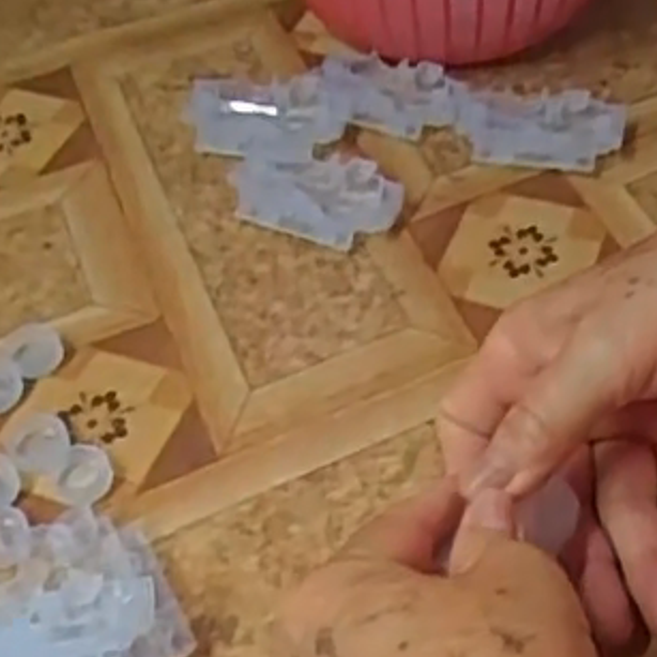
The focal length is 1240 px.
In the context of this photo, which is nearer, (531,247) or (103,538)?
(103,538)

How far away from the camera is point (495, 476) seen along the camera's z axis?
34.0 cm

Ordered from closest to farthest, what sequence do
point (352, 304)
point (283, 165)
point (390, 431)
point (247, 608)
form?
point (247, 608) → point (390, 431) → point (352, 304) → point (283, 165)

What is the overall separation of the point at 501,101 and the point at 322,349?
0.158 meters

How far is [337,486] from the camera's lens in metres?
0.410

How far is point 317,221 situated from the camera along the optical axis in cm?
49.5

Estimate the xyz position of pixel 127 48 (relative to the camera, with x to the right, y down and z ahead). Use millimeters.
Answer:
(-97, -136, 609)

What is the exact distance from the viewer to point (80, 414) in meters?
0.442

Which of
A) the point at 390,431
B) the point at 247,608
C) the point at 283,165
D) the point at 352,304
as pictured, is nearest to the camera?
the point at 247,608

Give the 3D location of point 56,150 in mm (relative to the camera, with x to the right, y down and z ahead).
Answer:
(-119, -78, 553)

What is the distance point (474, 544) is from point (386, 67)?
304 millimetres

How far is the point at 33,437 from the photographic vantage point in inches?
17.05

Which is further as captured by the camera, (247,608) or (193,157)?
(193,157)

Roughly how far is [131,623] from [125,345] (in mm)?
144

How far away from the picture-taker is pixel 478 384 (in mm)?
382

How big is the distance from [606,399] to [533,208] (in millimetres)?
178

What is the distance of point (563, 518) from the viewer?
0.369 meters

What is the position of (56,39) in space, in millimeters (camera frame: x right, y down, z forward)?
(-134, -143, 622)

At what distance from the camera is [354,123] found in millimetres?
541

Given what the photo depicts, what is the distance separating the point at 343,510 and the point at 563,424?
0.098m

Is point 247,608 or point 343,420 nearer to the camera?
point 247,608

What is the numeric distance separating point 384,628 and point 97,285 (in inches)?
10.06

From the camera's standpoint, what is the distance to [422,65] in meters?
0.552
